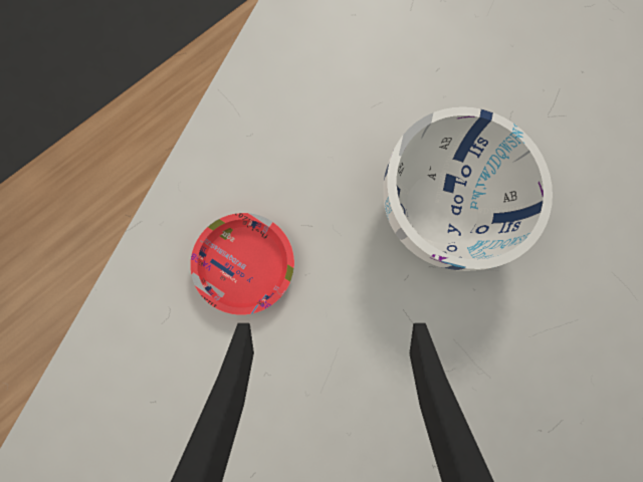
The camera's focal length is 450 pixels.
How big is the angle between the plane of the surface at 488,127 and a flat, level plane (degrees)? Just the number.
87
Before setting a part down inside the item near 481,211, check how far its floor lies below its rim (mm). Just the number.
44
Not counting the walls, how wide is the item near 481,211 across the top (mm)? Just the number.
78
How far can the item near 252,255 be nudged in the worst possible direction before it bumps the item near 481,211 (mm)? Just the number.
57
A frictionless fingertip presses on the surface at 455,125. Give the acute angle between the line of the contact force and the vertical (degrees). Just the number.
85
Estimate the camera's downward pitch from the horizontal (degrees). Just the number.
78
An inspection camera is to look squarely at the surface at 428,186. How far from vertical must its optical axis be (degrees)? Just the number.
0
